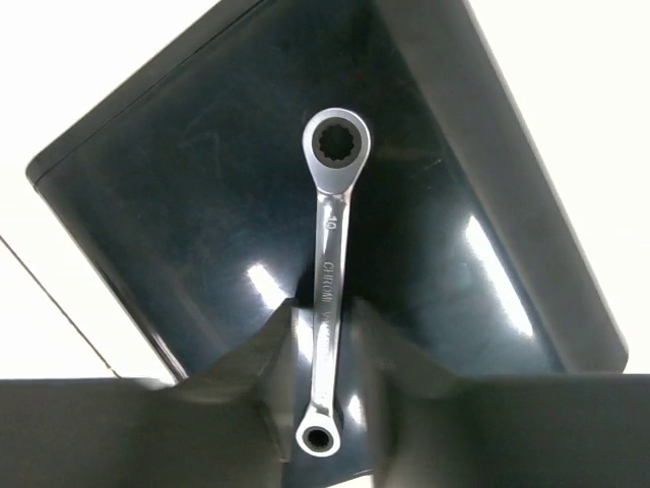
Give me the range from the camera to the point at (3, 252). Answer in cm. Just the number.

39.5

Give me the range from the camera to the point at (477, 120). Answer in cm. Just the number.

12.7

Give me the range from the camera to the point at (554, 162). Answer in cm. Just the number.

29.2

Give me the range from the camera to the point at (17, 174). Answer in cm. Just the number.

37.1

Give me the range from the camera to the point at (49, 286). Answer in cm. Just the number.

40.2

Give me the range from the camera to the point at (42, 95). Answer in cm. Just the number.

34.2

